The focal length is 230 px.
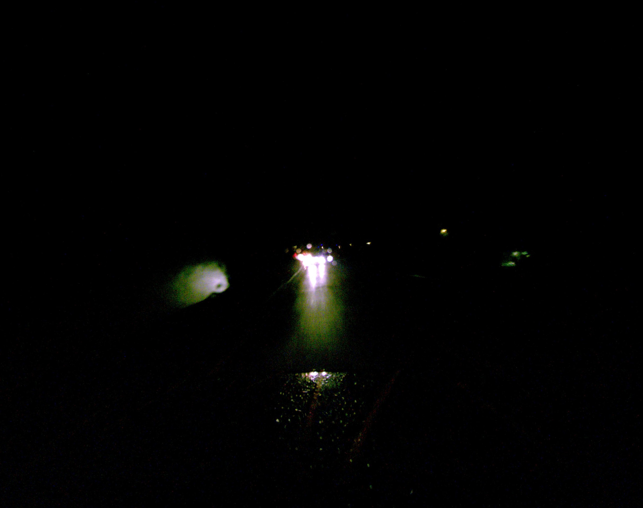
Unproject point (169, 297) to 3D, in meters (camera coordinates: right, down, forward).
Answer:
(-3.79, 1.01, 5.57)

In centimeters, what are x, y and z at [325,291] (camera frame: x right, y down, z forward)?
(13, 155, 1002)

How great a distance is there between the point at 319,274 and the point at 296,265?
12.0m

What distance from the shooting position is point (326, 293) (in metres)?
9.43

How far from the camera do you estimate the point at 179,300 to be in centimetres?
597

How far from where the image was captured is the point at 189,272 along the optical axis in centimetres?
678

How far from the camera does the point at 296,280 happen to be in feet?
46.8

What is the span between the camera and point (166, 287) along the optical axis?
5488 millimetres

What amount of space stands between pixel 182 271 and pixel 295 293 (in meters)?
4.62

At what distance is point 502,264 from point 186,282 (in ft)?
248

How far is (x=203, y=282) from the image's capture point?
767 centimetres

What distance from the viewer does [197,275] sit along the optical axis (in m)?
7.25

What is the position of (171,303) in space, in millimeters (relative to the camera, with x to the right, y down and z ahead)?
(-3732, 1156, 5560)

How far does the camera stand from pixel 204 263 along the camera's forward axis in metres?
7.86

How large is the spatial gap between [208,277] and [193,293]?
1.37m

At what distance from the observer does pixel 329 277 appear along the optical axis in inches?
592
